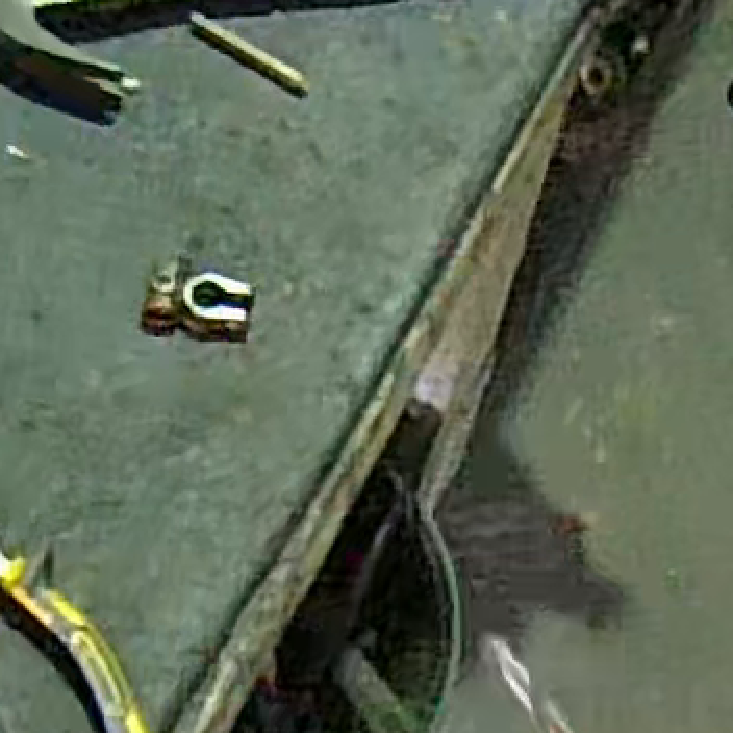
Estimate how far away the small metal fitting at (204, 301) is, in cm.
64.1
